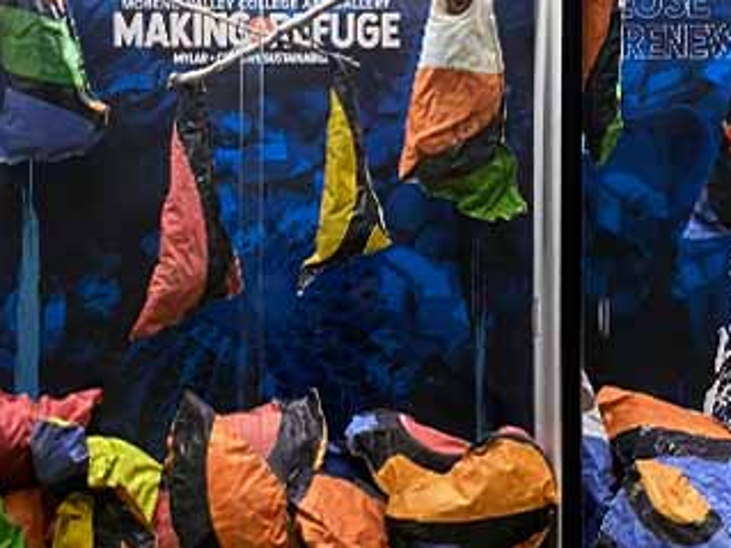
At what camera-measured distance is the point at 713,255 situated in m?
3.19

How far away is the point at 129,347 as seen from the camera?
122 inches

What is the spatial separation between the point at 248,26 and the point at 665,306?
1.02 m

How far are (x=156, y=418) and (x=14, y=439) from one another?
296 mm

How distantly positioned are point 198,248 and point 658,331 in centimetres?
94

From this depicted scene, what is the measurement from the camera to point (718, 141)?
10.5 ft

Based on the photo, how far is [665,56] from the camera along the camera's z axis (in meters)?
3.16

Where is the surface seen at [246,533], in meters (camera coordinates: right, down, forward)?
(-0.23, 0.50, 2.90)

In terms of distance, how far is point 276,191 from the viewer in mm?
3131

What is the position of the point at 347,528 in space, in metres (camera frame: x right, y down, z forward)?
(-0.04, 0.49, 2.92)

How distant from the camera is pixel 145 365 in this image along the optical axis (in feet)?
10.1

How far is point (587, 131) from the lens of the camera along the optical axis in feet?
9.95

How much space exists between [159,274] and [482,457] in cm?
74

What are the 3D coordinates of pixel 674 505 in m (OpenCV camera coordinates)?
(0.59, 0.44, 2.94)

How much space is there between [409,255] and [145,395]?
0.61 m

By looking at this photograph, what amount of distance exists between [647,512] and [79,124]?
53.0 inches

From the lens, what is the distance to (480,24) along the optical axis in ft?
10.1

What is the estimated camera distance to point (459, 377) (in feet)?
10.3
